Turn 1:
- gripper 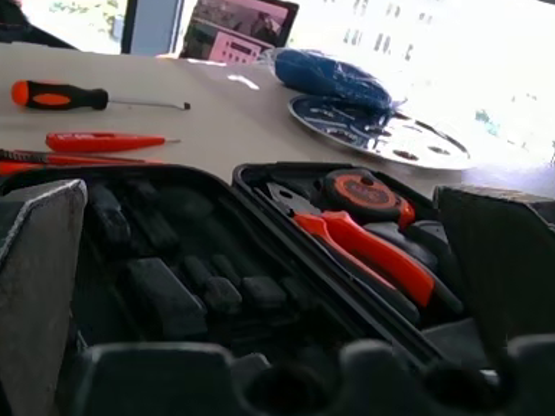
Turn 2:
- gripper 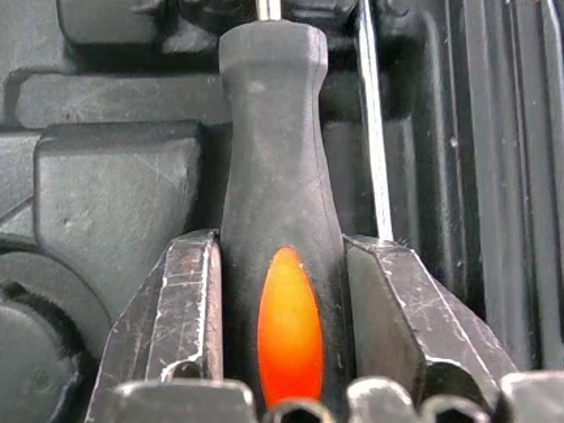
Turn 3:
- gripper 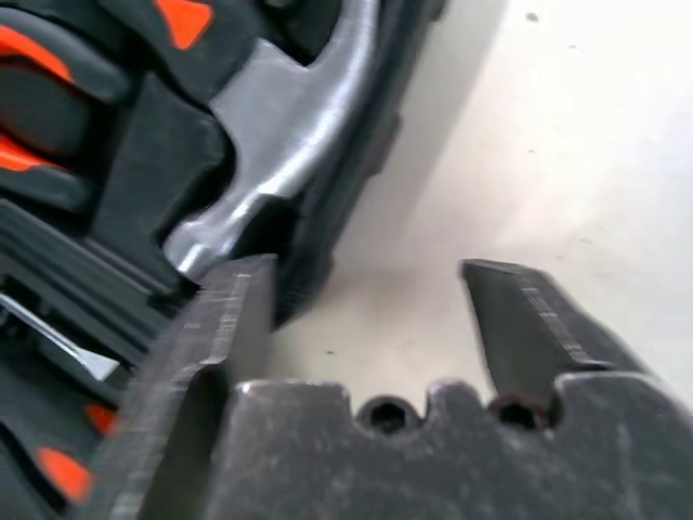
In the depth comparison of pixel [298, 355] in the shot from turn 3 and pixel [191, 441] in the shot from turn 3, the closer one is pixel [191, 441] in the shot from turn 3.
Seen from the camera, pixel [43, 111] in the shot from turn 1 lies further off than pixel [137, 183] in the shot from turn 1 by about 11.3 cm.
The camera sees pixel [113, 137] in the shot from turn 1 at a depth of 42.2 cm.
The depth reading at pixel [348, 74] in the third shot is 10.0 cm.
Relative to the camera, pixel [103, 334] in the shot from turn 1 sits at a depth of 24.0 cm.
